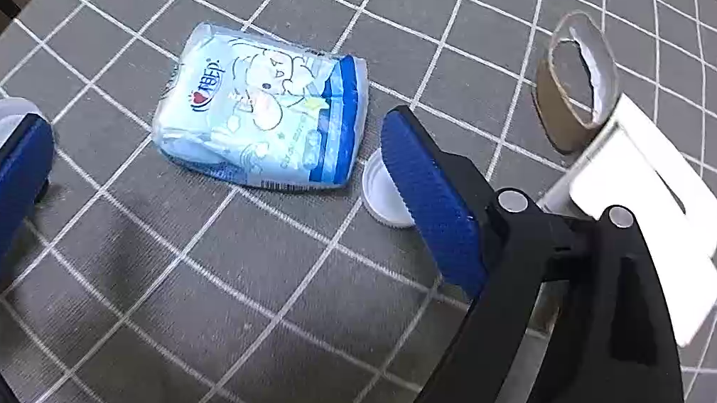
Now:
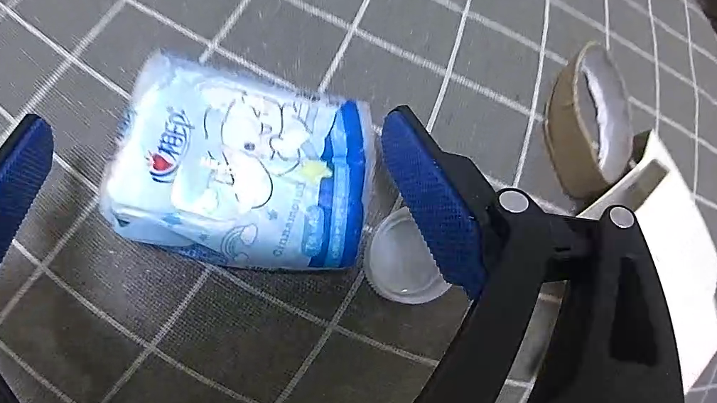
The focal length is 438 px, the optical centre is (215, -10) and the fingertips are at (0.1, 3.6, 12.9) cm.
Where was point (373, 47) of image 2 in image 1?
[377, 23]
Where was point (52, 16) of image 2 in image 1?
[122, 6]
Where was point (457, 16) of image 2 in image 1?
out of view
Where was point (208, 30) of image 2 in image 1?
[244, 12]
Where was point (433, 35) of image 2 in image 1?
[430, 13]
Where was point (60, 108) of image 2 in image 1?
[126, 71]
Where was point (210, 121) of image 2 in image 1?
[237, 67]
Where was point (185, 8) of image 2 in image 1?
out of view
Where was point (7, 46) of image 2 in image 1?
[85, 29]
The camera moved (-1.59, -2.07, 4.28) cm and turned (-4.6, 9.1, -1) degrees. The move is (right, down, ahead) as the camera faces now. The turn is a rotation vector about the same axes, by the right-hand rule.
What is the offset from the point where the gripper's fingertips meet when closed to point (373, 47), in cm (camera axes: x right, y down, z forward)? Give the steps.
Same point in image 1: (377, 23)
Lens distortion: small
Without the rotation = (377, 23) rotated by (4.6, -9.1, 1) degrees = (301, -11)
Disparity in x = 301 - 373 = -72 px
Pixels from centre = 301 - 215 = 86 px
Depth = (focal length × move right - pixels from centre × move ahead) / disparity = (438 × (-1.59) - 86 × 4.28) / (-72) = (-696.42 - 368.08) / (-72) = -1064.5 / (-72) = 14.8 cm
Right of the camera ≈ 5.6 cm
Down from the camera ≈ 2.0 cm
From the fingertips = (right, down, depth) - fingertips = (5.6, 2.0, 14.8) - (0.1, 3.6, 12.9) = (5.5, -1.6, 1.9) cm
Is that point where the fingertips would close? no
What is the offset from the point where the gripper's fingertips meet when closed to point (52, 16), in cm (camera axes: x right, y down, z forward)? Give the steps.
Same point in image 1: (122, 6)
Lens distortion: small
Without the rotation = (122, 6) rotated by (4.6, -9.1, 1) degrees = (46, -32)
Disparity in y = -32 - 16 = -48 px
Pixels from centre = -32 - (-10) = -22 px
Depth = (focal length × move down - pixels from centre × move ahead) / disparity = (438 × (-2.07) - (-22) × 4.28) / (-48) = (-906.66 - (-94.16)) / (-48) = -812.5 / (-48) = 16.9 cm
Right of the camera ≈ -6.6 cm
Down from the camera ≈ 1.1 cm
From the fingertips = (right, down, depth) - fingertips = (-6.6, 1.1, 16.9) - (0.1, 3.6, 12.9) = (-6.7, -2.5, 4.0) cm
Is that point where the fingertips would close? no
